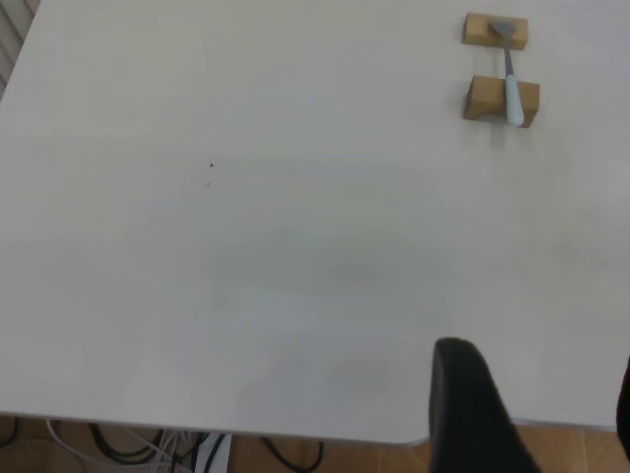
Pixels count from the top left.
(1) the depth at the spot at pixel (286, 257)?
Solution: About 520 mm
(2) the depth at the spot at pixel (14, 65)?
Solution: About 633 mm
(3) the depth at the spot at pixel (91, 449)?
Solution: About 1333 mm
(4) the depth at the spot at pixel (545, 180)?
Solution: About 554 mm
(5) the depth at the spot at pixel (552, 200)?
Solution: About 544 mm
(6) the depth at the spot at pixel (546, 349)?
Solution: About 483 mm
